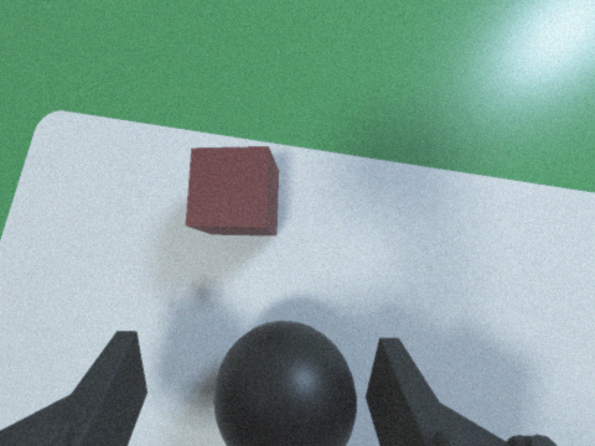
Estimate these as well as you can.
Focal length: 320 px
What is the depth value of the ball at pixel [284, 389]?
0.075 m
i need the depth for the cube at pixel [233, 191]
0.097 m
Say the depth of the point at [102, 179].
0.128 m
depth of the point at [78, 336]
0.119 m
Depth to the point at [109, 186], please.
0.127 m
please estimate depth for the point at [544, 73]
0.122 m
0.3 m: is the point at [516, 73] farther than that from the camera?
No
What's the distance from my viewpoint to the point at [374, 46]?
0.128 m
